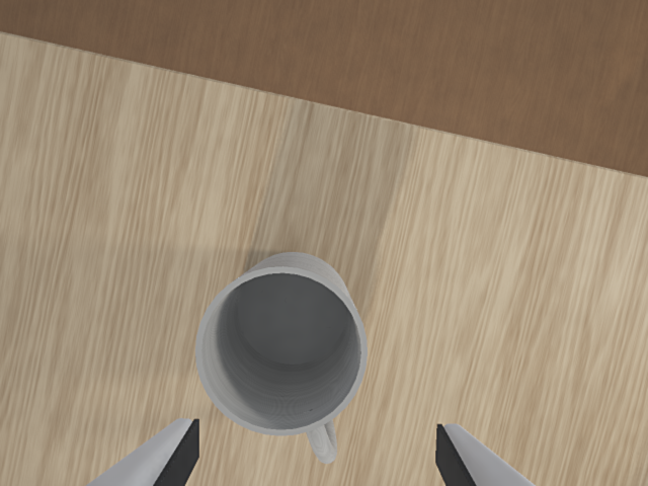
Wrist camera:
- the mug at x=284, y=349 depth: 11.1 inches
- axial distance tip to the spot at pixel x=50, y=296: 6.1 inches
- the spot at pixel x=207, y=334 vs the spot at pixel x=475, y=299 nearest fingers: the spot at pixel x=207, y=334
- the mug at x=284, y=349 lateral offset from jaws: left by 1.0 inches
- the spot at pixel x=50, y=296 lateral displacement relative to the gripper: left by 7.3 inches
